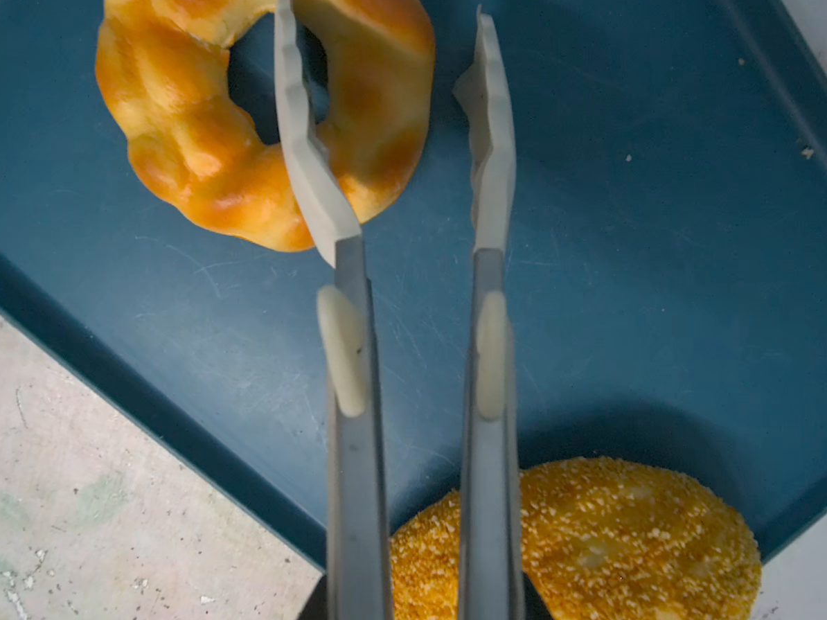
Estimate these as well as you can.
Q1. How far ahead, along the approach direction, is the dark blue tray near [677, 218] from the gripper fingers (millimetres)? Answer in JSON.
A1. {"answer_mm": 123}

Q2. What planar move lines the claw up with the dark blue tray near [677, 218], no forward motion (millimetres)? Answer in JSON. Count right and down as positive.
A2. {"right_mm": 106, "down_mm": -40}

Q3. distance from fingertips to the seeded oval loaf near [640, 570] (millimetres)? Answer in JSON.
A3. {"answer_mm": 108}

